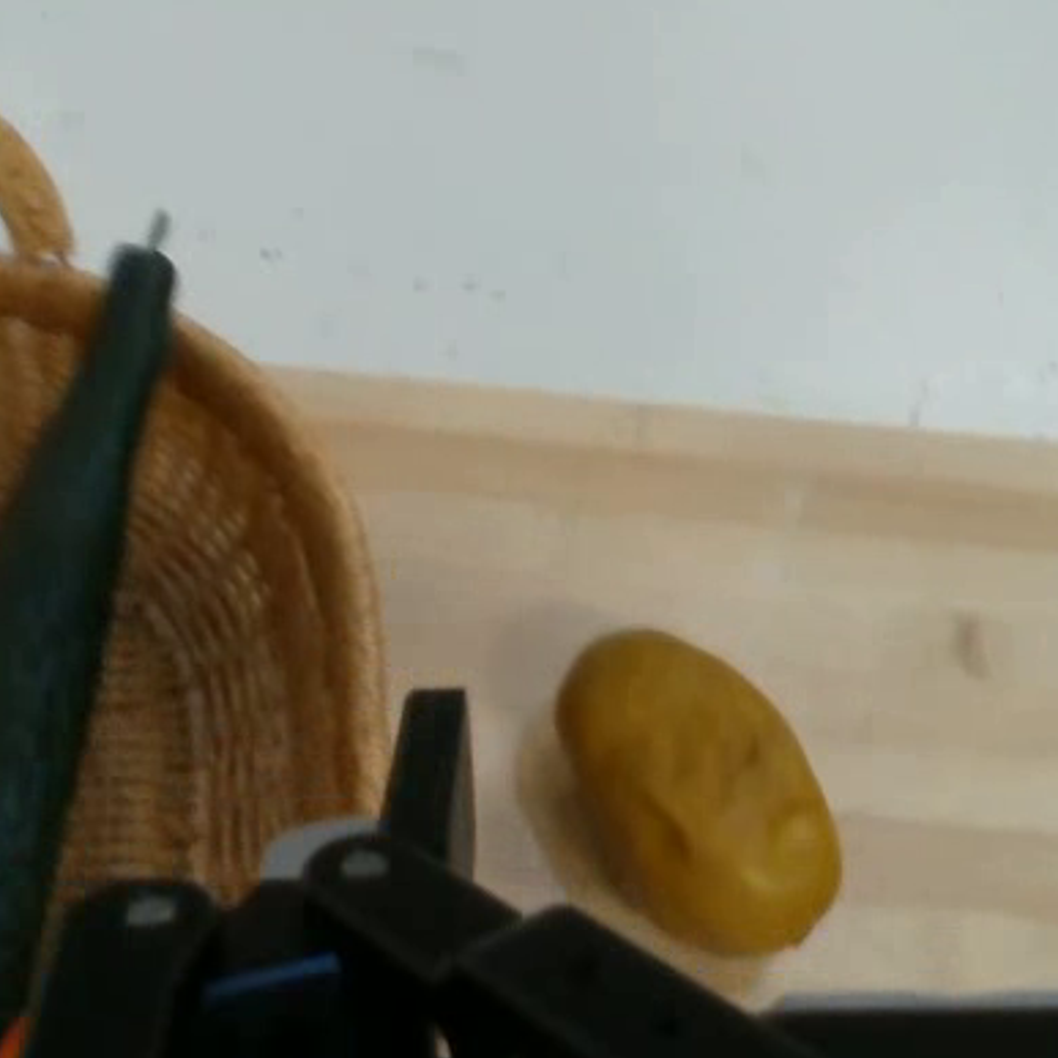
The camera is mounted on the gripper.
3.5 in of clearance, enough for the potato located at (695, 785)? -> Yes.
How long is the potato located at (695, 785) at its longest point? I need it in inches. No need to be exact. -> 3 in.
The cucumber located at (15, 698) is how far from the potato located at (695, 785)? I need it in inches. No need to be exact. -> 6 in.
What's the distance to the potato located at (695, 785) from the camera position? I need it in inches. No need to be exact. -> 16 in.
